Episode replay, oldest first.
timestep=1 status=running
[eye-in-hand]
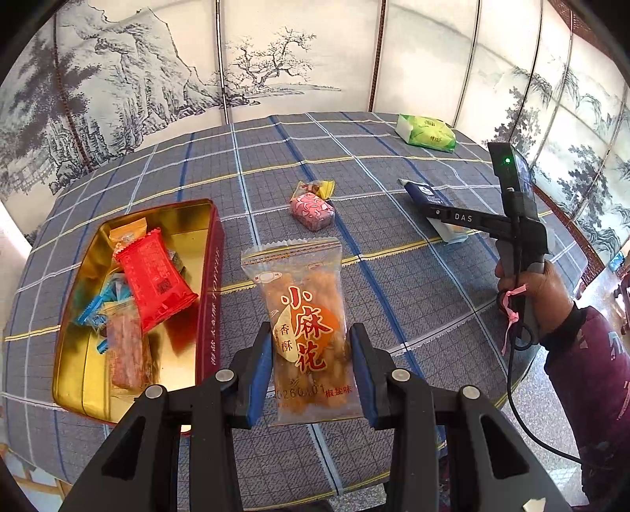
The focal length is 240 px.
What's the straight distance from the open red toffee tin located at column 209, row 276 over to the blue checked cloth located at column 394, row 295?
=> The direct distance between the open red toffee tin located at column 209, row 276 and the blue checked cloth located at column 394, row 295 works out to 18 centimetres.
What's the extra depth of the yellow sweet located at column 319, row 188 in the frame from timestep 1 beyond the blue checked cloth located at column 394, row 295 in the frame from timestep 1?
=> Compared with the blue checked cloth located at column 394, row 295 in the frame from timestep 1, the yellow sweet located at column 319, row 188 in the frame from timestep 1 is farther from the lens by 7 centimetres.
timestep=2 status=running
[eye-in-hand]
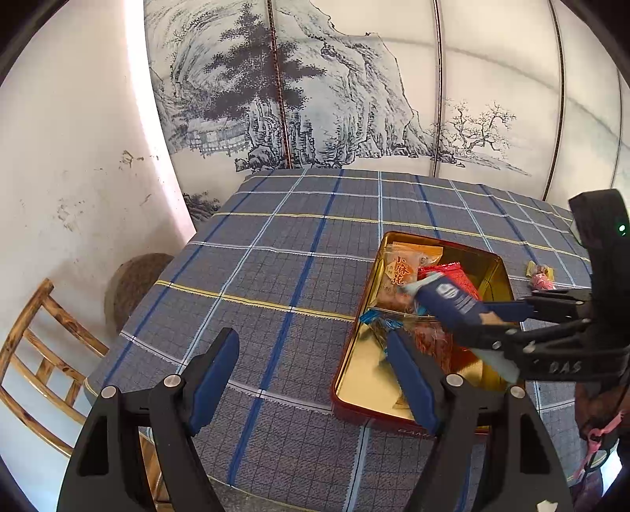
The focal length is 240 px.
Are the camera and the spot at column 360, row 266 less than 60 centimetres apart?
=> Yes
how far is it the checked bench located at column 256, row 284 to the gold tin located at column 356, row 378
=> The vector from the checked bench located at column 256, row 284 to the gold tin located at column 356, row 378 has a length of 19 centimetres.
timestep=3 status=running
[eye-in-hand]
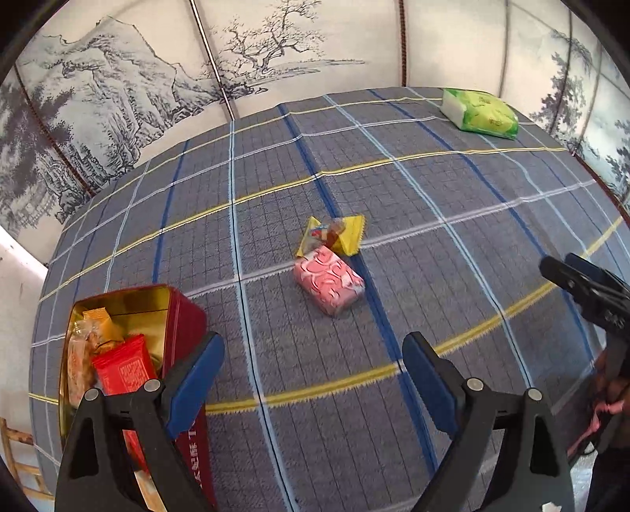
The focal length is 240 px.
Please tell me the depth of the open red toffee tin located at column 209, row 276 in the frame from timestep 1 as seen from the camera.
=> The open red toffee tin located at column 209, row 276 in the frame from timestep 1 lies at roughly 20 centimetres from the camera.
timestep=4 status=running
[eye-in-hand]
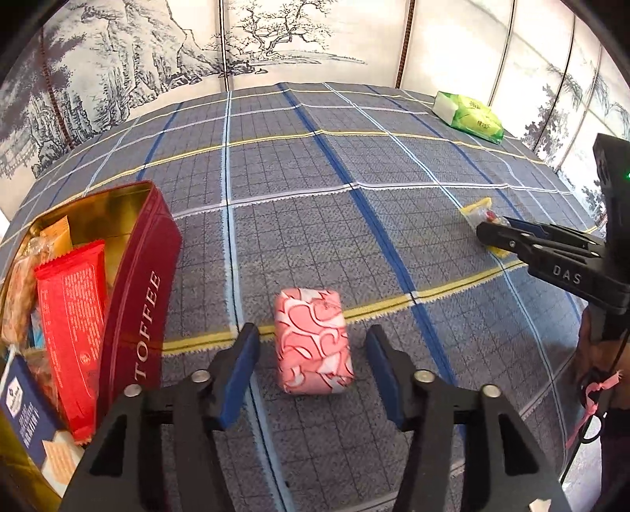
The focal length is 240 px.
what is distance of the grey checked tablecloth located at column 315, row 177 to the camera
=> The distance between the lens and the grey checked tablecloth located at column 315, row 177 is 21 centimetres.
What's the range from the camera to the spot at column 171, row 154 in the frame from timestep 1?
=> The camera sees the spot at column 171, row 154 in the frame from timestep 1 at a depth of 43 centimetres.
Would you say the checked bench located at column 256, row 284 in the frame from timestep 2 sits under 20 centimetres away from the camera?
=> No
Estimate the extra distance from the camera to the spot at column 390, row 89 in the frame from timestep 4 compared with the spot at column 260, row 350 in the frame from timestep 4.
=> The difference in camera distance, the spot at column 390, row 89 in the frame from timestep 4 minus the spot at column 260, row 350 in the frame from timestep 4, is 33 centimetres.
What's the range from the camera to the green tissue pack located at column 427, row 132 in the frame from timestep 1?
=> The depth at the green tissue pack located at column 427, row 132 in the frame from timestep 1 is 45 centimetres.
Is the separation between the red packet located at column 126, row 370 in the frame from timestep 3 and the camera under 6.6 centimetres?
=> No
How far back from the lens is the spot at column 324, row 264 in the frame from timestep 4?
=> Relative to the camera, the spot at column 324, row 264 in the frame from timestep 4 sits at a depth of 15 centimetres.
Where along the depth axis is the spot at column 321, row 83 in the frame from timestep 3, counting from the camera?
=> The spot at column 321, row 83 in the frame from timestep 3 appears at a camera distance of 50 centimetres.
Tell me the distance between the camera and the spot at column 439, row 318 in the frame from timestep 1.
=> The spot at column 439, row 318 in the frame from timestep 1 lies at roughly 23 centimetres from the camera.
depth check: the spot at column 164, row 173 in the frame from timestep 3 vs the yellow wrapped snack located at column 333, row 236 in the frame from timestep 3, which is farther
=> Between the spot at column 164, row 173 in the frame from timestep 3 and the yellow wrapped snack located at column 333, row 236 in the frame from timestep 3, the more distant from the lens is the spot at column 164, row 173 in the frame from timestep 3.
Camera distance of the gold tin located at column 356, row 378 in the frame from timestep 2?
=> Measured from the camera, the gold tin located at column 356, row 378 in the frame from timestep 2 is 22 centimetres away.
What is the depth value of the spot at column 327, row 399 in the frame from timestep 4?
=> Looking through the camera, the spot at column 327, row 399 in the frame from timestep 4 is about 11 centimetres away.
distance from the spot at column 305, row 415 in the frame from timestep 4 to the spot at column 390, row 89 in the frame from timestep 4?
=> From the spot at column 305, row 415 in the frame from timestep 4 to the spot at column 390, row 89 in the frame from timestep 4 it is 65 centimetres.
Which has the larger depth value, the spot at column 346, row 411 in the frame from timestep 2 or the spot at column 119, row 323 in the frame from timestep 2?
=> For the spot at column 346, row 411 in the frame from timestep 2 versus the spot at column 119, row 323 in the frame from timestep 2, the deeper object is the spot at column 119, row 323 in the frame from timestep 2.
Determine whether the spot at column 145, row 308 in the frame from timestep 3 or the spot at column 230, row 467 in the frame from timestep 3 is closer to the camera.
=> Weighing the spot at column 145, row 308 in the frame from timestep 3 against the spot at column 230, row 467 in the frame from timestep 3 for camera distance, the nearer is the spot at column 230, row 467 in the frame from timestep 3.
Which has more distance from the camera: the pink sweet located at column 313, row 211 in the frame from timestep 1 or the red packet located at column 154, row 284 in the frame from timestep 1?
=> Looking at the red packet located at column 154, row 284 in the frame from timestep 1 and the pink sweet located at column 313, row 211 in the frame from timestep 1, the one further back is the pink sweet.
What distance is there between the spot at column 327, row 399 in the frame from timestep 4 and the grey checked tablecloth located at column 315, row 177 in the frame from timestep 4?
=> The actual distance between the spot at column 327, row 399 in the frame from timestep 4 and the grey checked tablecloth located at column 315, row 177 in the frame from timestep 4 is close to 18 centimetres.
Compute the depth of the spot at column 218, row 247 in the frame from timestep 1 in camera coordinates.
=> The range from the camera to the spot at column 218, row 247 in the frame from timestep 1 is 24 centimetres.
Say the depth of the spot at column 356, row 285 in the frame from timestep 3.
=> From where the picture was taken, the spot at column 356, row 285 in the frame from timestep 3 is about 17 centimetres away.
